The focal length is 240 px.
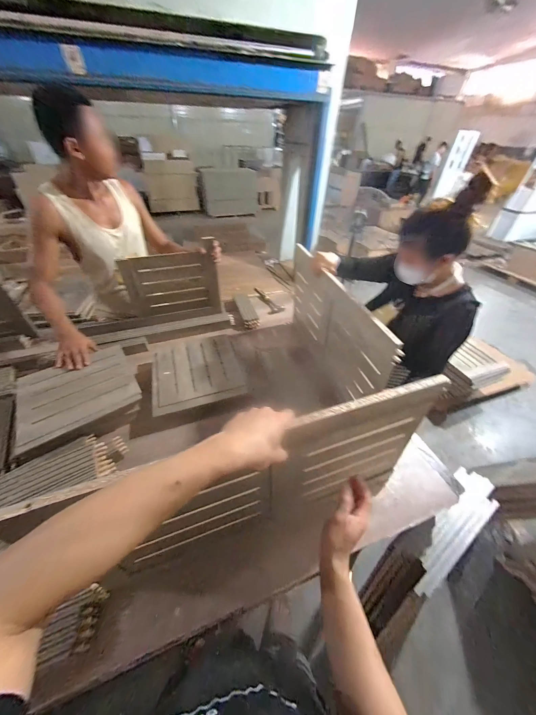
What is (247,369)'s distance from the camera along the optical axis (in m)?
0.969

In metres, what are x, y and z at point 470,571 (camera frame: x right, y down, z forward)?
(1.030, 1.090, 1.245)

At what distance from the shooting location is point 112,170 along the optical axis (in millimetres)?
948

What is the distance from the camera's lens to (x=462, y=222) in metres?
0.685

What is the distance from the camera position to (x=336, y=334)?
843 millimetres

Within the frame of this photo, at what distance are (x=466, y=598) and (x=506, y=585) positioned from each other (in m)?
0.195

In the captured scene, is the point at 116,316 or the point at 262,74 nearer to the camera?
the point at 116,316

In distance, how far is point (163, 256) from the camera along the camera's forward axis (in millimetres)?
1141

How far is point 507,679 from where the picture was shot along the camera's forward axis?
983 mm

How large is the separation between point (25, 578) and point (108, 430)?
0.650 meters

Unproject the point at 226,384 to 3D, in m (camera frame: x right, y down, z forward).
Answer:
(-0.152, 0.098, 0.904)

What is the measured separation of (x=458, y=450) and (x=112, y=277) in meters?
2.291

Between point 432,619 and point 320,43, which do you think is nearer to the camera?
point 432,619

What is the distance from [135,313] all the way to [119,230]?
35.7 cm

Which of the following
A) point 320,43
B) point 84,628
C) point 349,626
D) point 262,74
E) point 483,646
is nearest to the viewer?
point 349,626

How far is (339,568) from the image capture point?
38.9 centimetres

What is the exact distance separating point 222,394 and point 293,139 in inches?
98.78

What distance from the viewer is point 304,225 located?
96.49 inches

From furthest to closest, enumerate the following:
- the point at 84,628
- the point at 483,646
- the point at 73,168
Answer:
the point at 483,646
the point at 73,168
the point at 84,628

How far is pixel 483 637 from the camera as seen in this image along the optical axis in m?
1.085

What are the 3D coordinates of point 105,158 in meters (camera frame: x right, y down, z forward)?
(-0.599, -0.733, 0.904)

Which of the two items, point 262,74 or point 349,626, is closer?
point 349,626

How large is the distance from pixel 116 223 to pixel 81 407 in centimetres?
81.5
